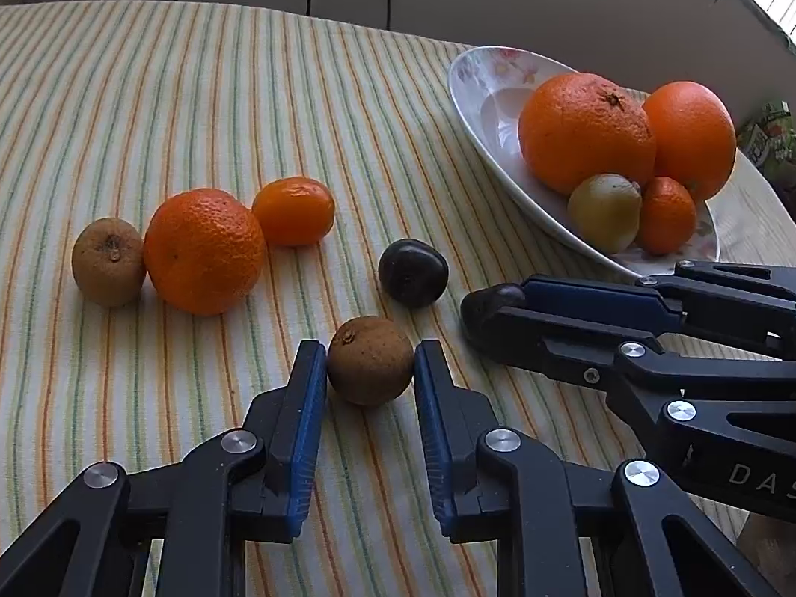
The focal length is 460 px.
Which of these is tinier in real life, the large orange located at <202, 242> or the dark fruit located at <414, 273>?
The dark fruit.
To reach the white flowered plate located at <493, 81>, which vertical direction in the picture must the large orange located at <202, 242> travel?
Up.
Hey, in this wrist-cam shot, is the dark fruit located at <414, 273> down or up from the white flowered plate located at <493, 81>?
Down.
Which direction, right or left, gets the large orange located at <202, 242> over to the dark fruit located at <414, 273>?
Right.
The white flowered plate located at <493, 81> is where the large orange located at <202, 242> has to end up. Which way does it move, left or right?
Right.
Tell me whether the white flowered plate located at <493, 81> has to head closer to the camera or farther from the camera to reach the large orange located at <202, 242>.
Closer.
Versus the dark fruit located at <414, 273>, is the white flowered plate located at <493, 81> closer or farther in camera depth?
Farther.
